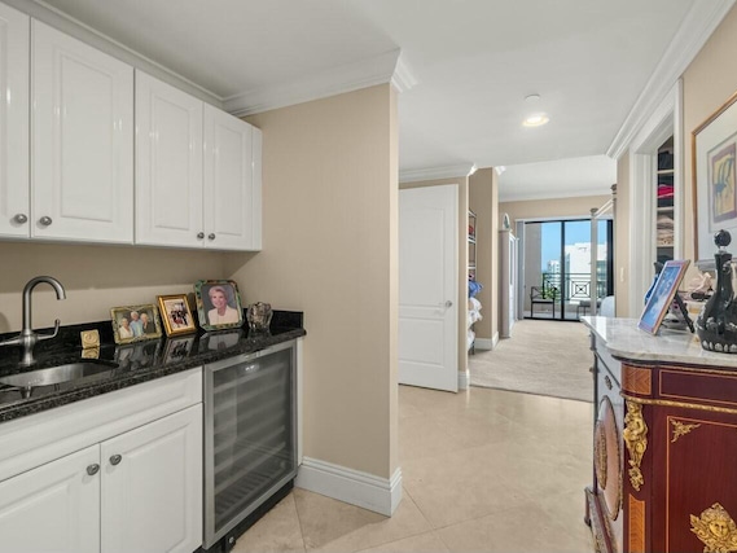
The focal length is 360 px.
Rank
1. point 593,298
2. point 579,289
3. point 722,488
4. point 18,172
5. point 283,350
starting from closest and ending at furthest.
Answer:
point 722,488
point 18,172
point 283,350
point 593,298
point 579,289

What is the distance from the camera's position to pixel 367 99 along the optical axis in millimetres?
2036

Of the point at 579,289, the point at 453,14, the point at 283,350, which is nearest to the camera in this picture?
the point at 453,14

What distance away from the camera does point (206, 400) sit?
1.60 metres

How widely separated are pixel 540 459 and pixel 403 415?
1159mm

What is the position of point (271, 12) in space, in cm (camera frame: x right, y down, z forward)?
(-43, -117, 162)

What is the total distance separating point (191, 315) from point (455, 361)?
8.70 ft

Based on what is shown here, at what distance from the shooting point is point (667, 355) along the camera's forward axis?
3.54ft

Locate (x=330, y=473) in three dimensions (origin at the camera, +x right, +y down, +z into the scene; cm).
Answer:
(-22, 114, 212)

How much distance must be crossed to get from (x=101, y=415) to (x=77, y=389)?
15cm

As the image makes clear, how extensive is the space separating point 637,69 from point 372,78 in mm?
1517

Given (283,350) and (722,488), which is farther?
(283,350)

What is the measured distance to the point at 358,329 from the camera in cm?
207

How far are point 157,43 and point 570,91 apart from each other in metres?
2.41

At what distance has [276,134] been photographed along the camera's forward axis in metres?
2.32

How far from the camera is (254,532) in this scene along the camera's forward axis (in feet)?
5.93

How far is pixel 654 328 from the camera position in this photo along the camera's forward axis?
1.40 meters

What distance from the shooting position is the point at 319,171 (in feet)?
7.14

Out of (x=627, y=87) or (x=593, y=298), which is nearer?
(x=627, y=87)

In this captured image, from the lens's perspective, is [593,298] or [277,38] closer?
[277,38]

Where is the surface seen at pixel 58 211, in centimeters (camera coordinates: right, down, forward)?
(-120, -25, 143)

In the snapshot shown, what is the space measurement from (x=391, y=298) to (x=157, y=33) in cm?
175

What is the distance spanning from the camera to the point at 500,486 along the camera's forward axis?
2206 millimetres
